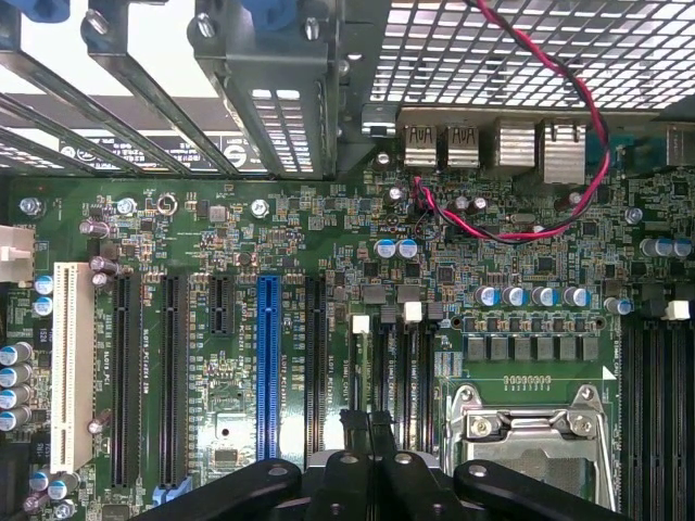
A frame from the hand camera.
I need to know if point (93, 399) is closer than 12 centimeters to the camera. -> No
Estimate the distance from the camera to point (594, 337). No need to be exact. -> Roughly 19 centimeters
Which is closer to where the photo was taken from, point (335, 45) or point (127, 401)? -> Point (335, 45)
Estimate how far from the lens point (65, 454) is. No need to be exact. -> Roughly 17 centimeters
Depth estimate for point (622, 360), please. No need to be exact. -> Roughly 20 centimeters
Depth to point (24, 264), please. No need to be exact. -> Roughly 18 centimeters
